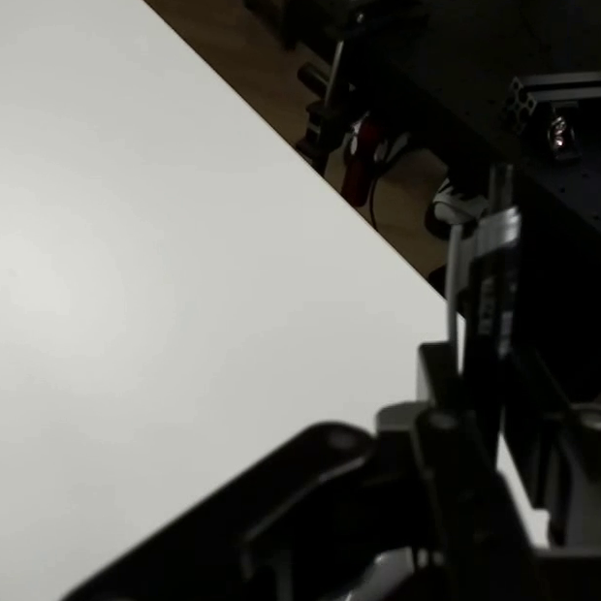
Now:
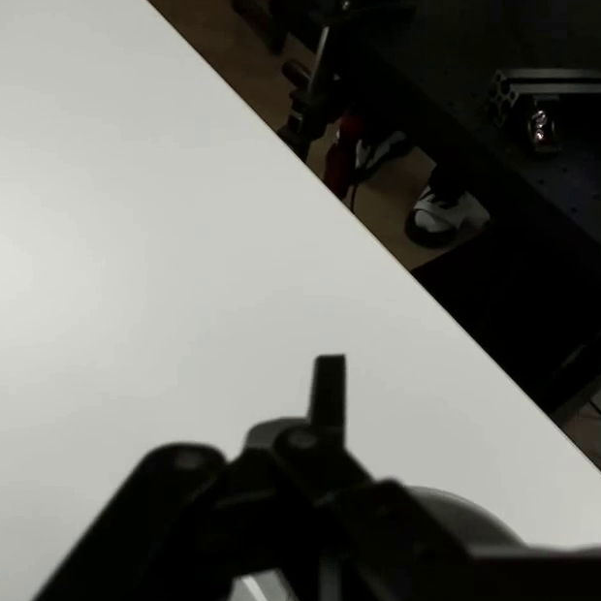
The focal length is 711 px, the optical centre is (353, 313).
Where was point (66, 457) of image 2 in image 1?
[103, 489]
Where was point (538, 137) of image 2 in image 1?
[558, 144]
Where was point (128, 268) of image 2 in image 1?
[155, 296]
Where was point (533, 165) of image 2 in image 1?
[554, 172]
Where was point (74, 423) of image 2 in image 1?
[109, 455]
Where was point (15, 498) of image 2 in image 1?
[56, 533]
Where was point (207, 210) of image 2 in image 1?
[230, 233]
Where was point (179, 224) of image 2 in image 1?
[203, 248]
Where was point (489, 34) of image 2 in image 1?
[504, 37]
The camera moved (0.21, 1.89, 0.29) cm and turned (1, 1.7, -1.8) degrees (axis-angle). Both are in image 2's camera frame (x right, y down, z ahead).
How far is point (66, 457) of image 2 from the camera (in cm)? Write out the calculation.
Same point in image 1: (103, 489)
Lens distortion: small
Without the rotation = (103, 489) rotated by (-1, -1.7, 1.8) degrees = (72, 496)
Parallax in y = 496 − 457 = 39 px
Pixels from centre = 496 − 313 = 183 px
Depth = (focal length × move down − pixels from centre × move ahead) ÷ parallax = (711 × 1.89 − 183 × 0.29) ÷ 39 = (1343.79 − 53.07) ÷ 39 = 1290.72 ÷ 39 = 33.1 cm
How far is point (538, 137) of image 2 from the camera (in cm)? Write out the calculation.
Same point in image 1: (558, 144)
Lens distortion: small
Without the rotation = (558, 144) rotated by (-1, -1.7, 1.8) degrees = (540, 164)
Parallax in y = 164 − 137 = 27 px
Pixels from centre = 164 − 313 = -149 px
Depth = (focal length × move down − pixels from centre × move ahead) ÷ parallax = (711 × 1.89 − (-149) × 0.29) ÷ 27 = (1343.79 − (-43.21)) ÷ 27 = 1387 ÷ 27 = 51.4 cm
